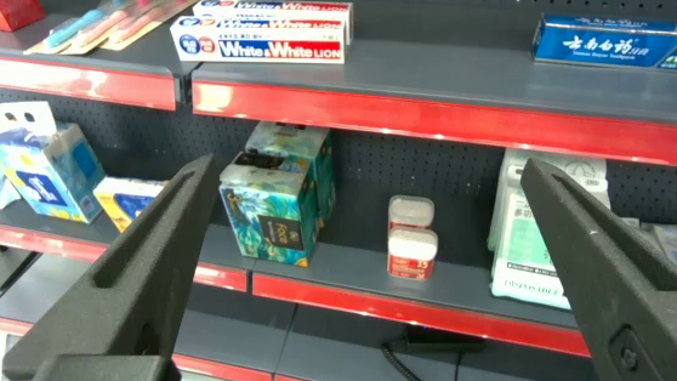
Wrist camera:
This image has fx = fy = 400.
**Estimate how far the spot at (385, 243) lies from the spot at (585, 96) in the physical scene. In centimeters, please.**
46.6 cm

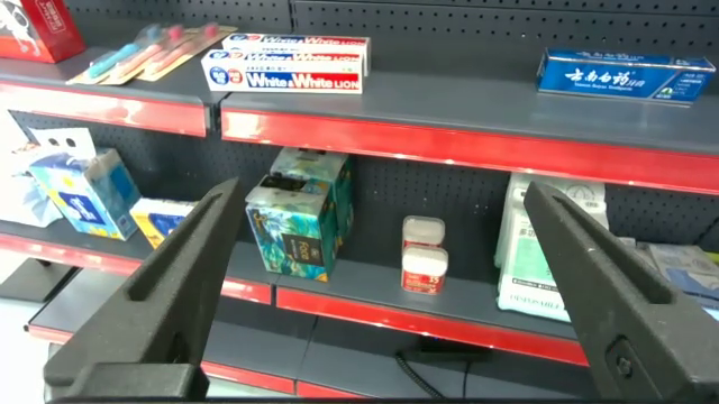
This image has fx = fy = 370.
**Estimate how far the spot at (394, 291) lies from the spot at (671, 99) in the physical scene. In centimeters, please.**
51.8 cm

